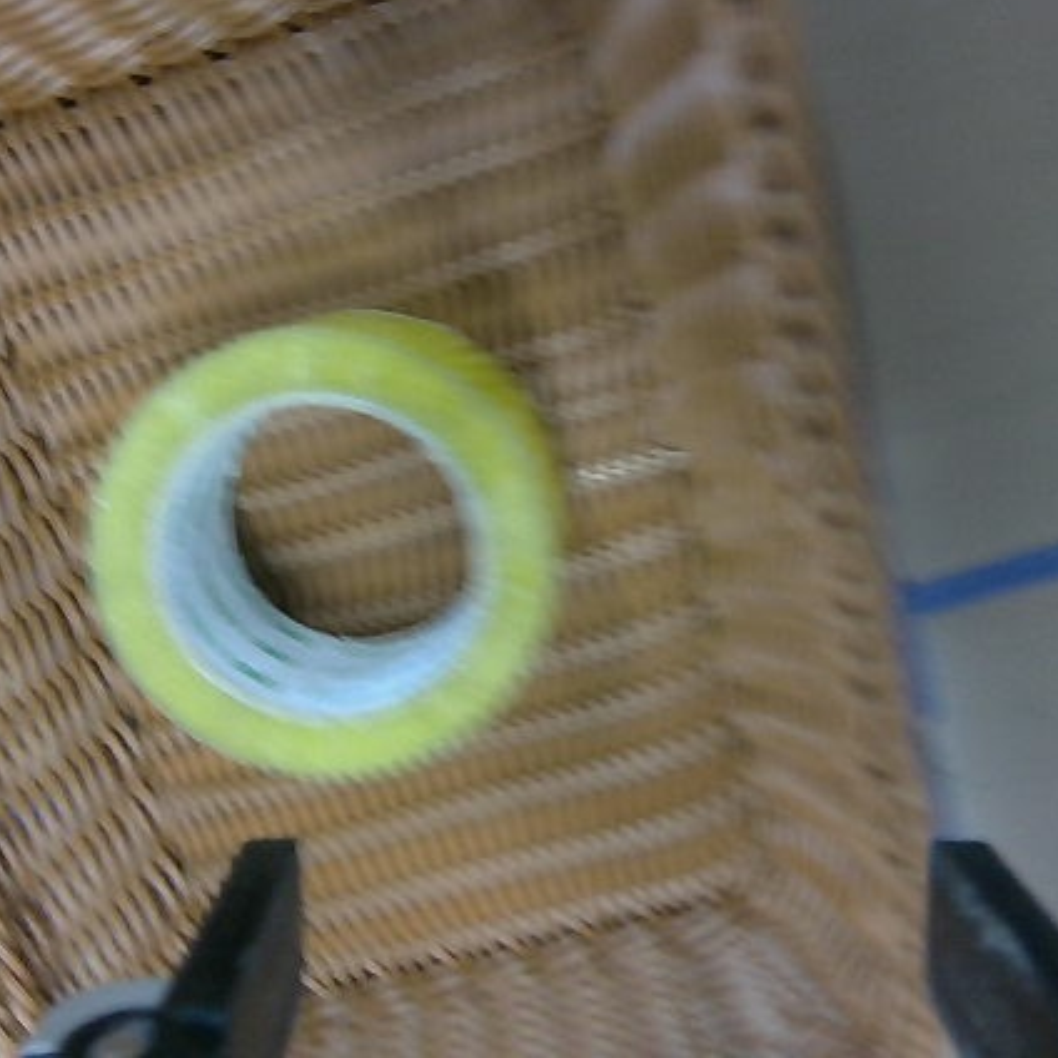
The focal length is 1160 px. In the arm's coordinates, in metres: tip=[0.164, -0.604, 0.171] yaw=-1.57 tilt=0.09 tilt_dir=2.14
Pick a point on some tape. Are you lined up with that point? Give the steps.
Tape: pixel (270, 689)
Spot straight below the gripper: (613, 577)
Error right in the image ≈ -0.084 m
Error up in the image ≈ -0.016 m
Image right, in the arm's axes = (cos(yaw), sin(yaw)) = (cos(-1.57), sin(-1.57)) = (0.001, -1.000)
Image up, in the arm's axes = (-sin(yaw), cos(yaw)) = (1.000, 0.001)
Move = error right × image right + error up × image up = -0.084 × (0.001, -1.000) + (-0.016) × (1.000, 0.001) = (-0.016, 0.084) m
Goal = tip + move = (0.164, -0.604) + (-0.016, 0.084) = (0.148, -0.520) m
Distance to move = √((-0.016)² + 0.084²) = 0.086 m
Lined up (within 0.02 m)? 0.086 ≥ 0.02, so no
